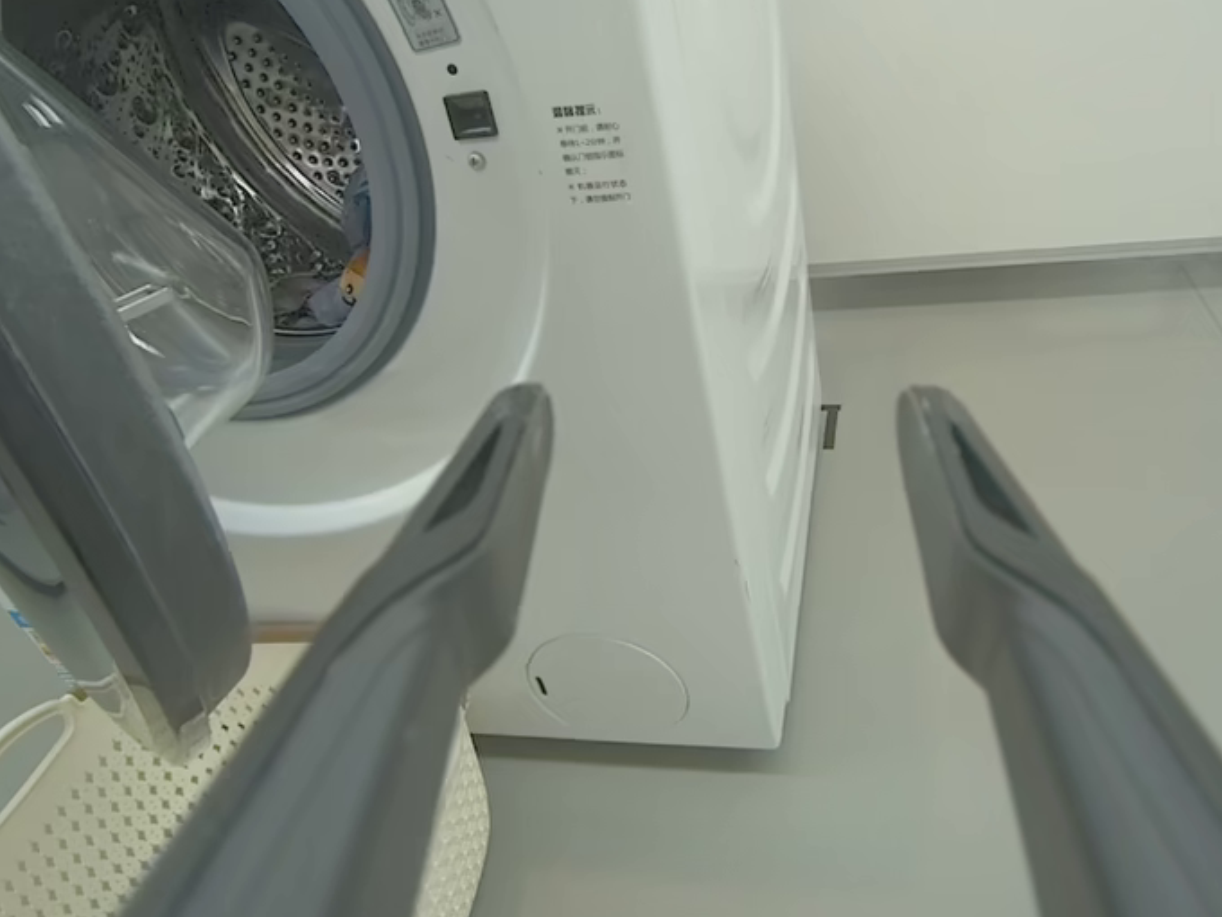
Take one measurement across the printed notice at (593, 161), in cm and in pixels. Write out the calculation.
Real span ~ 4.4 cm
Opposite edges: (584, 105), (601, 206)
Span in the image = sqrt((601 - 584)**2 + (206 - 105)**2) = 102 px
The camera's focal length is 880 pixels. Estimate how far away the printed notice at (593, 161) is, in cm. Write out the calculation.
Distance from the camera = focal length * real span / span in the image = 880 * 4.4 / 102 = 38.0 cm
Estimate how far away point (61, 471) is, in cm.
22.5
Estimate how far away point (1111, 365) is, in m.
0.98
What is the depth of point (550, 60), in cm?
37.6
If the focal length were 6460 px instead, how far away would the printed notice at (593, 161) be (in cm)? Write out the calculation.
Distance from the camera = focal length * real span / span in the image = 6460 * 4.4 / 102 = 278.7 cm
